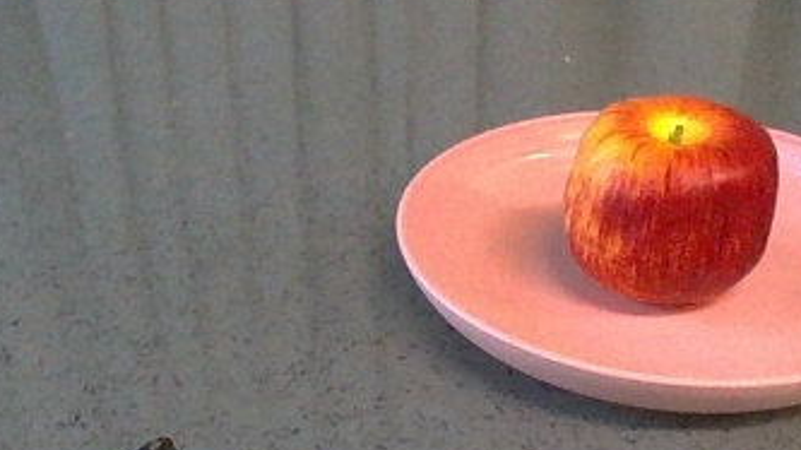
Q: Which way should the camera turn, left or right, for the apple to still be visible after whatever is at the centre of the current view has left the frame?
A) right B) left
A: A
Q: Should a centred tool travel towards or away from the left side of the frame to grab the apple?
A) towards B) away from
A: B
